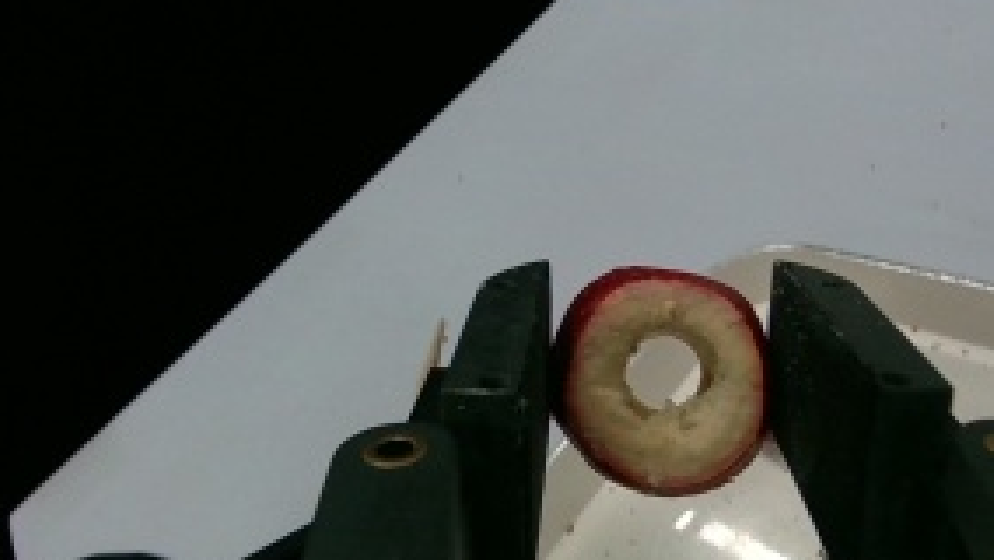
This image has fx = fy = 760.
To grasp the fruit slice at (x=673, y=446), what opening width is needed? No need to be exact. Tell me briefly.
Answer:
Close to 2 cm.
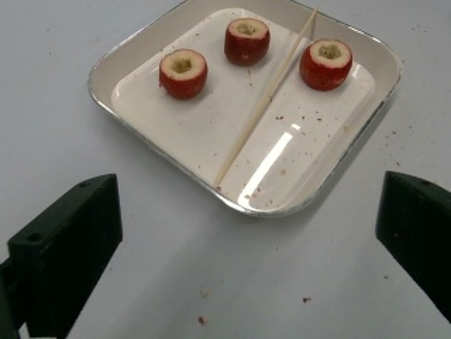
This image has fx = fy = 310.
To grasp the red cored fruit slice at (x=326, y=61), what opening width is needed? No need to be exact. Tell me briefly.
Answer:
Close to 3 cm.
